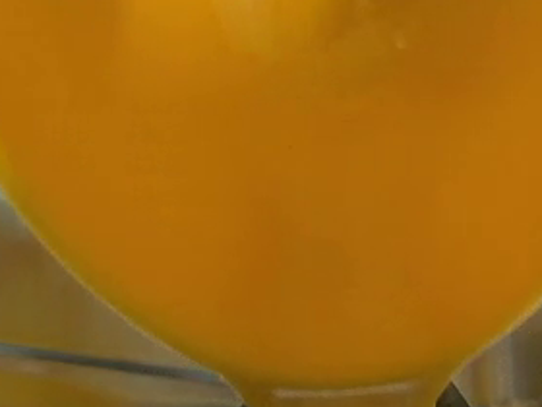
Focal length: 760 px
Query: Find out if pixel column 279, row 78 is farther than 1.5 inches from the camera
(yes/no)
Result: Yes
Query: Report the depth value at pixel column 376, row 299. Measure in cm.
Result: 9.1 centimetres
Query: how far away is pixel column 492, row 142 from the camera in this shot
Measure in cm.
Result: 8.3 centimetres
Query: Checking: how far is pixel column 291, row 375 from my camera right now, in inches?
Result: 3.7 inches
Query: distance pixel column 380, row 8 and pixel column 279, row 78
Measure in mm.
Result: 13 millimetres
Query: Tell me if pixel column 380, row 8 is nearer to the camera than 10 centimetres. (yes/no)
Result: Yes
